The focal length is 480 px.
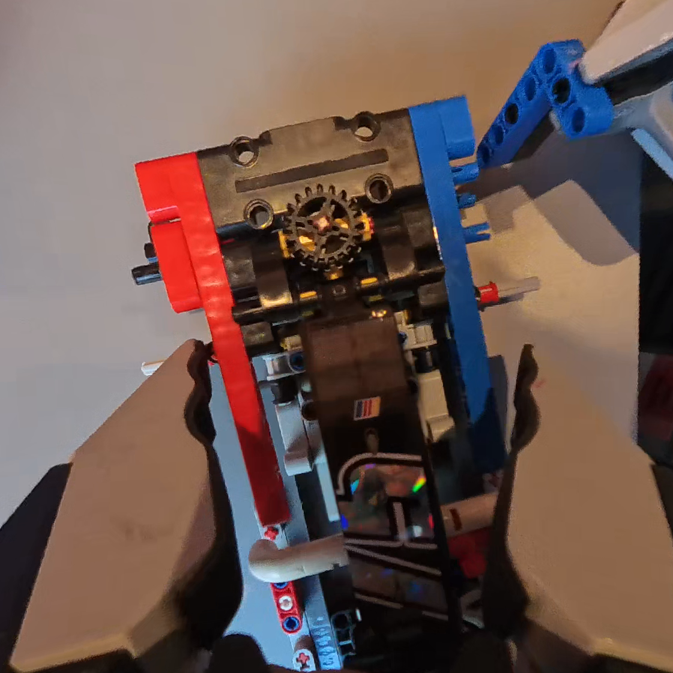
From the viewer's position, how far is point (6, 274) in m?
0.180

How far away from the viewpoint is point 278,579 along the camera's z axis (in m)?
0.124

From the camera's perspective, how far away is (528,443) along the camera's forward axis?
88mm

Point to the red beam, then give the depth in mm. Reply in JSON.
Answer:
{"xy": [219, 309], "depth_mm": 132}

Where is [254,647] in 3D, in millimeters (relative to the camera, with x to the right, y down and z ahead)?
(-10, 39, 57)

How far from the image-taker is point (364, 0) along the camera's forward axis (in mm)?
180

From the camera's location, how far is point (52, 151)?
180 mm

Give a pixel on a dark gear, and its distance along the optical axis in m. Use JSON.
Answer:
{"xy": [323, 227], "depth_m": 0.129}

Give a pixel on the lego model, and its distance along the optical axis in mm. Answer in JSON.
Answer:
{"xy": [337, 371], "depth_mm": 120}

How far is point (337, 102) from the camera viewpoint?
0.180 m

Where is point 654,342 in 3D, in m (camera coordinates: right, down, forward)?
(0.139, 0.004, 0.202)

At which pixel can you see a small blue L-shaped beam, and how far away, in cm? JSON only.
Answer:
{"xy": [537, 97], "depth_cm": 12.0}

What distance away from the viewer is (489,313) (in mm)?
179

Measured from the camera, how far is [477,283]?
17.9 cm
